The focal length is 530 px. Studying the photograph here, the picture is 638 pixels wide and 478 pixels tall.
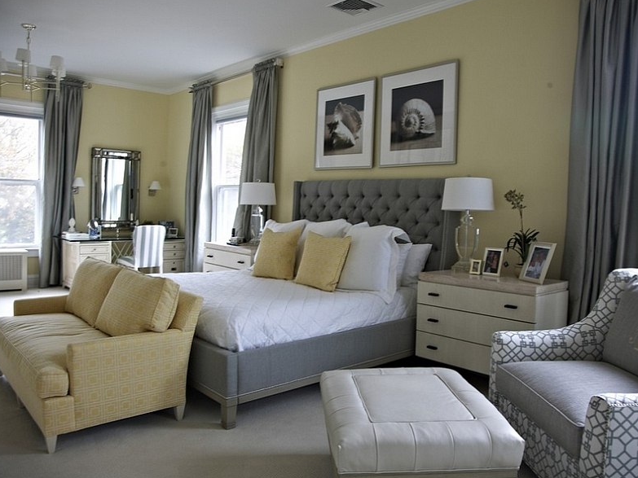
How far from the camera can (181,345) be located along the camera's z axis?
2752mm

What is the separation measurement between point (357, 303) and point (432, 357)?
2.10 feet

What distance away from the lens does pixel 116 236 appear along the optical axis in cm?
714

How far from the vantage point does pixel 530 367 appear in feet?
7.59

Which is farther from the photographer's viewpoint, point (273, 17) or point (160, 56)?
point (160, 56)

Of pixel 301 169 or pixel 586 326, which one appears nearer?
pixel 586 326

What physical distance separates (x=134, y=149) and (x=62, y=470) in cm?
580

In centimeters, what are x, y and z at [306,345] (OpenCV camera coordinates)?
(-7, 61, 302)

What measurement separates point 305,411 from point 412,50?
2906mm

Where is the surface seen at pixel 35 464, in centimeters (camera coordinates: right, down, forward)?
(-124, 99, 232)

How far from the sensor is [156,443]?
8.38ft

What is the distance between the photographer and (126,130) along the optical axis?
7.33 m

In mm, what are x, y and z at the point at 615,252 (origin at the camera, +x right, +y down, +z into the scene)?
(1692, 75, 3026)

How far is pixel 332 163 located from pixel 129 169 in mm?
3728

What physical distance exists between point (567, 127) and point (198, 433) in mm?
2816

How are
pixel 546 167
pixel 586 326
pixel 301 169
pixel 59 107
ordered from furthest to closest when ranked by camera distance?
pixel 59 107 → pixel 301 169 → pixel 546 167 → pixel 586 326

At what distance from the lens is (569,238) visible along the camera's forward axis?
321cm

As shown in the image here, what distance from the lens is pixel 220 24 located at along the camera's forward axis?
4.68 metres

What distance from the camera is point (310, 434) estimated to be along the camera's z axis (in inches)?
107

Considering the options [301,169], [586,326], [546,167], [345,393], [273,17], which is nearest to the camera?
[345,393]

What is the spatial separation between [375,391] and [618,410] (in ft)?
2.78

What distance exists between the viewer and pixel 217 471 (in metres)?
2.31
